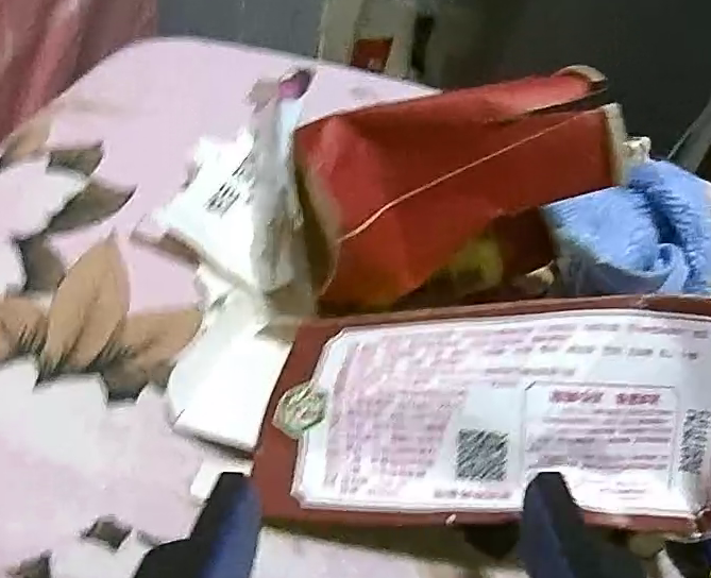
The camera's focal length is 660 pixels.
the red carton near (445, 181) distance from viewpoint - 0.144m.
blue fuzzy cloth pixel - (658, 223)
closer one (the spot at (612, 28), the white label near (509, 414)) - The white label near (509, 414).
